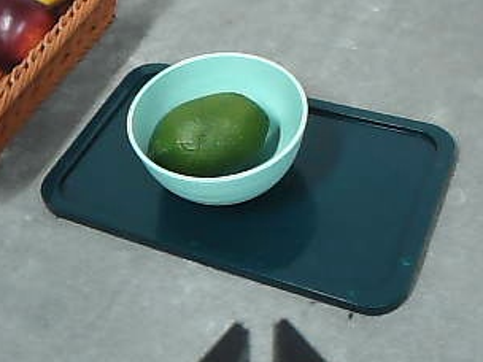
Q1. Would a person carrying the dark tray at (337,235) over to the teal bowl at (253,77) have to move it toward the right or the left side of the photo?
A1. left

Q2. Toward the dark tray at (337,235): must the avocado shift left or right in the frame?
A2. right

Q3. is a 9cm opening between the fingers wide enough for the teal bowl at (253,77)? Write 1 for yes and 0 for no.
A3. 0

